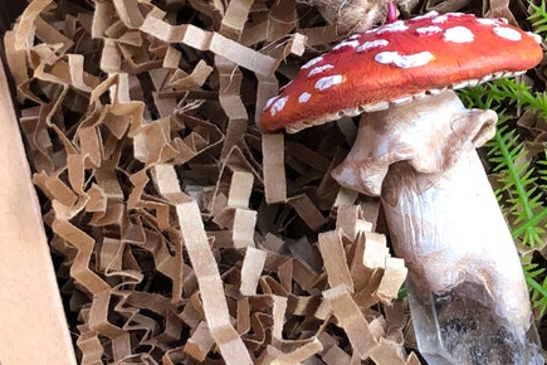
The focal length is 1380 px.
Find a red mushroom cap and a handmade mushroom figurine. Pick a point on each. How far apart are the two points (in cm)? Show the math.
Red mushroom cap: at (401, 68), depth ~ 20.3 cm
Handmade mushroom figurine: at (434, 190), depth ~ 22.5 cm
Offset across the image ~ 1.9 cm
Depth offset = 22.5 - 20.3 = 2.2 cm
Total distance = sqrt(offset across the image**2 + depth offset**2) = sqrt(1.9**2 + 2.2**2) = 2.9 cm
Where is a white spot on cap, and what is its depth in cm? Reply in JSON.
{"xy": [404, 58], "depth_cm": 20.4}
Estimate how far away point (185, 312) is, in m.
0.224
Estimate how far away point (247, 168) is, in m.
0.237
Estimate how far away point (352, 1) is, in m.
0.230
